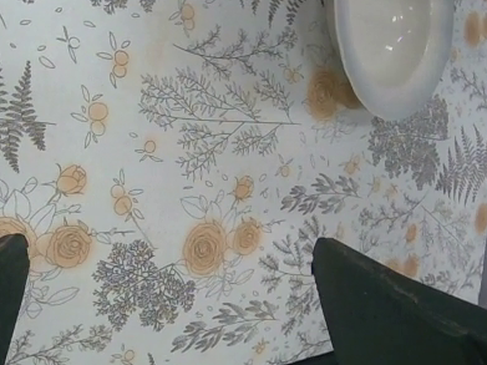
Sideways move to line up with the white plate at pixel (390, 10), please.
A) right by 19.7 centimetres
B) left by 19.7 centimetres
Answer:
A)
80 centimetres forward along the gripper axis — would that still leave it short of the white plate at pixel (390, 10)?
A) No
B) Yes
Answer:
A)
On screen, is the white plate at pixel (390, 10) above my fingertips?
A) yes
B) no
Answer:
A)
